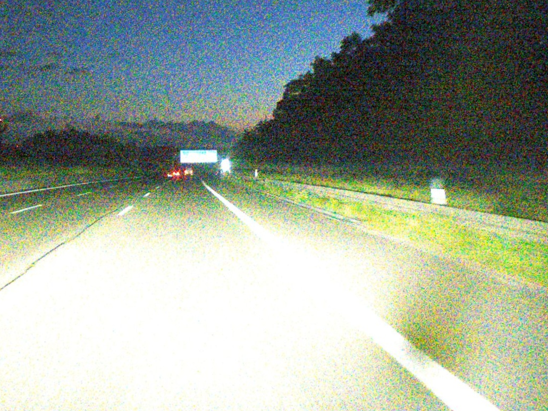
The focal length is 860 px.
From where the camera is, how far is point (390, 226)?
817 inches

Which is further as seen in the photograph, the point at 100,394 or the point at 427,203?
the point at 427,203

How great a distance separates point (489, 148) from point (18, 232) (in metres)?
12.9

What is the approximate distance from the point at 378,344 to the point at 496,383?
1.53m

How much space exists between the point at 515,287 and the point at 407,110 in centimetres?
2094

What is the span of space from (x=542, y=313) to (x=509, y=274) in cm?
334

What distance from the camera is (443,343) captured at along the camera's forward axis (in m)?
7.92

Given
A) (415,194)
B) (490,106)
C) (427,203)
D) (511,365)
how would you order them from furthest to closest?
1. (490,106)
2. (415,194)
3. (427,203)
4. (511,365)

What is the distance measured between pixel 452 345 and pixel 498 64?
16.9 metres

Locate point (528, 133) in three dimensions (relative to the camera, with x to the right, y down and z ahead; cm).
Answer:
(626, -170, 2181)

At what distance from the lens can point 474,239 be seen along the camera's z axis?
50.3 feet

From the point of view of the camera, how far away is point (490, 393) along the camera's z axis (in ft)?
20.1

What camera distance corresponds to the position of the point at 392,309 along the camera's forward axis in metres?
9.71

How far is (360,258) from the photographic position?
1508cm

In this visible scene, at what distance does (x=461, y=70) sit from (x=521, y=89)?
14.4ft

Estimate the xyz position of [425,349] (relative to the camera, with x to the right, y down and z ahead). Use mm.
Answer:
(1299, 1182, 7632)

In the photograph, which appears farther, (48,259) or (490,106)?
(490,106)

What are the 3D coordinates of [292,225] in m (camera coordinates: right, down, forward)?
(0.47, 0.49, 23.28)

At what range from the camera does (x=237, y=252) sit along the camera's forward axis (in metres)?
15.7

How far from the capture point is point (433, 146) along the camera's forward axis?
2924 centimetres

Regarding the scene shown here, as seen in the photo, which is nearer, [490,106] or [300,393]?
[300,393]

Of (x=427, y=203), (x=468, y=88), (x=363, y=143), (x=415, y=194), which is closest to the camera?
(x=427, y=203)

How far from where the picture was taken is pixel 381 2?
6599cm
